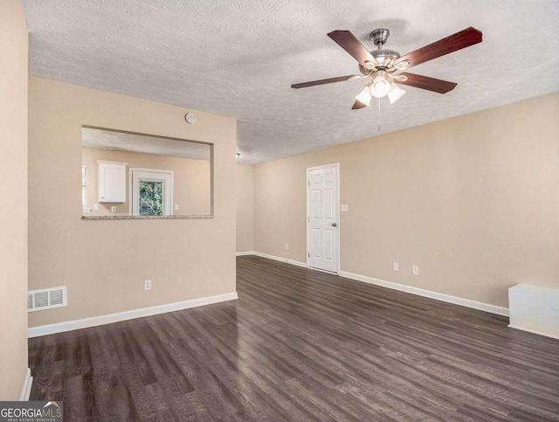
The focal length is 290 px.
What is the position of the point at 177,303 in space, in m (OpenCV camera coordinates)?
(-1.27, 1.15, 3.62)

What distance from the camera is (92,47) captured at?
7.49 ft

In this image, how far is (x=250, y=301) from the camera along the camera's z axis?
13.0ft

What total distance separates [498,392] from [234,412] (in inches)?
70.5

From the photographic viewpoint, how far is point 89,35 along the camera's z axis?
212 centimetres

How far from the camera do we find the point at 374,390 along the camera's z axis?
6.64ft

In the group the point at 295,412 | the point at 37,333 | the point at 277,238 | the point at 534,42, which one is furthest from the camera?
the point at 277,238

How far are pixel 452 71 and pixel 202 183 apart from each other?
18.8ft

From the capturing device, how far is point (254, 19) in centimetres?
193

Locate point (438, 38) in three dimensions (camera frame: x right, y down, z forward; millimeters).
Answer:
(1173, -1273, 2154)

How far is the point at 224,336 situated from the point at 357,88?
9.34 feet

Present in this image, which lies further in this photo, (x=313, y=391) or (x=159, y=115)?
(x=159, y=115)

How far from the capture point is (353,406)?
186cm

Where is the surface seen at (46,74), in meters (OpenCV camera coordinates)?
(-2.21, -1.30, 2.77)

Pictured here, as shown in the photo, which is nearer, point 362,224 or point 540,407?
point 540,407

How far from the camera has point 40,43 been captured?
87.7 inches

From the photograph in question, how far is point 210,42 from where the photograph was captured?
2193 millimetres

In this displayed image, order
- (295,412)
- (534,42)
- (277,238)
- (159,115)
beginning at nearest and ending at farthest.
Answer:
(295,412) < (534,42) < (159,115) < (277,238)

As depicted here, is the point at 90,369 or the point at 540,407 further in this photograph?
the point at 90,369

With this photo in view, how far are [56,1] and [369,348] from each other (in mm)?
3455

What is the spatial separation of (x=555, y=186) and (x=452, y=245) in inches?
50.4

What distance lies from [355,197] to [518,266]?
8.32ft

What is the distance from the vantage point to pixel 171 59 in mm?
2453
